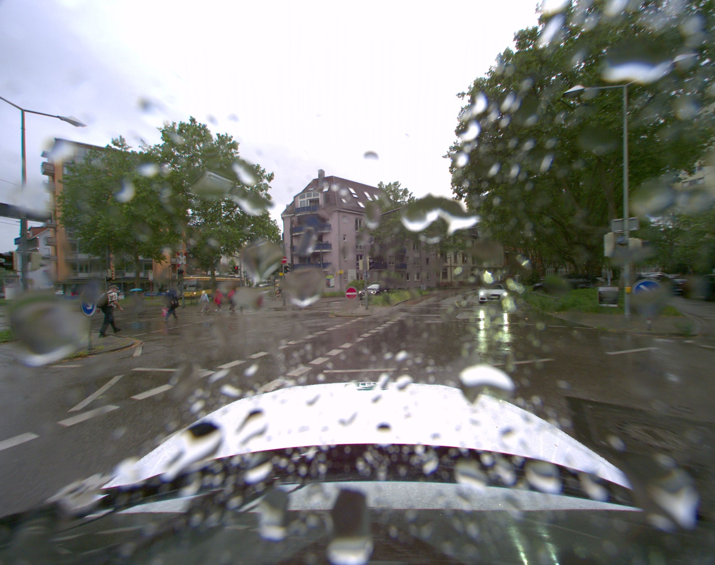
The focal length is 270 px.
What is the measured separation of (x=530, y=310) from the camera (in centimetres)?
1612

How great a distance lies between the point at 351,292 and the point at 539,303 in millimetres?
9514

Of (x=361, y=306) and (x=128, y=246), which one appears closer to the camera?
(x=361, y=306)

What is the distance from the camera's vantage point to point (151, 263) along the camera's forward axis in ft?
144

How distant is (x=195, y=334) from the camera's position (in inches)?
349

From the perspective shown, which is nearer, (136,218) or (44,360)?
(44,360)

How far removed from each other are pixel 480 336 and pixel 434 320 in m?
3.33

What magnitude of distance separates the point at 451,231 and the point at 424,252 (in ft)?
28.4

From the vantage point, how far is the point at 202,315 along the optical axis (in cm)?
1648

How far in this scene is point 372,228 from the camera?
1680 inches

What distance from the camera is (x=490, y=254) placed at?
68064mm

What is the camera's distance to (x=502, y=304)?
17192mm

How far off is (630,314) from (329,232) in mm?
34236

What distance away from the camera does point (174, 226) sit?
76.7 ft

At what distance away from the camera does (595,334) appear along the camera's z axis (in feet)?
27.1

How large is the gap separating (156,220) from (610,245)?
25973 millimetres

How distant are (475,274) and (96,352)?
6572 centimetres

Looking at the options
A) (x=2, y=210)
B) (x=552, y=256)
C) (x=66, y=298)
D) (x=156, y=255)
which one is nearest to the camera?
(x=2, y=210)

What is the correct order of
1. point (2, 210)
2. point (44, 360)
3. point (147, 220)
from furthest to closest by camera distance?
point (147, 220), point (2, 210), point (44, 360)

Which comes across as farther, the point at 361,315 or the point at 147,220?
the point at 147,220

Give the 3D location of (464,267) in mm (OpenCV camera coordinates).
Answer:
(22823, -2975, 60176)

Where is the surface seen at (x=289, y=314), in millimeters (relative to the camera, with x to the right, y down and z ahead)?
(-5403, 2429, 19800)

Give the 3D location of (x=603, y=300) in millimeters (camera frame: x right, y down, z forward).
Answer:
(10554, 860, 11717)
